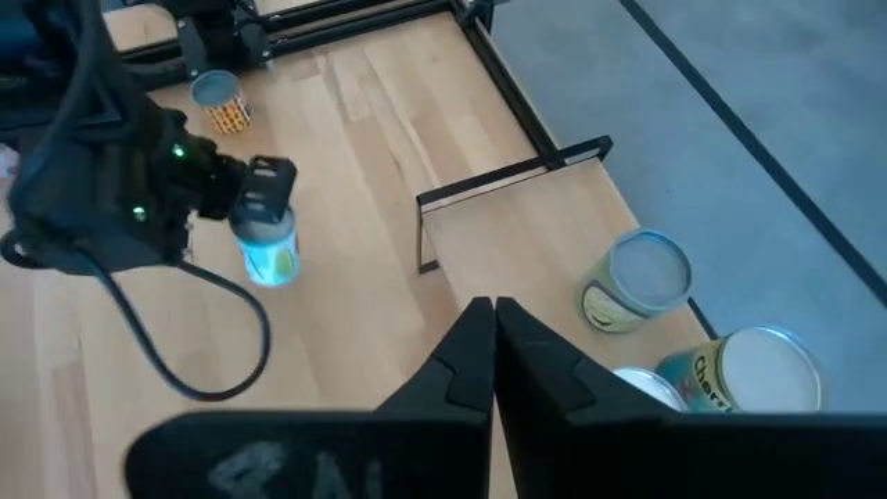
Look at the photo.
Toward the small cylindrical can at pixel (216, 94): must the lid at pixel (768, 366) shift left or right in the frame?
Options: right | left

left

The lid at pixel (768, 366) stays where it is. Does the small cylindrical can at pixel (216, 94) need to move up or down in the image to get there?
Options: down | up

down

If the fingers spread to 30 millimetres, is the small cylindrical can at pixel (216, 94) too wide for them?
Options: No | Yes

Yes

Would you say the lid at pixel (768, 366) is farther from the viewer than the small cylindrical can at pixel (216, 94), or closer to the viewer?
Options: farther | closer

closer

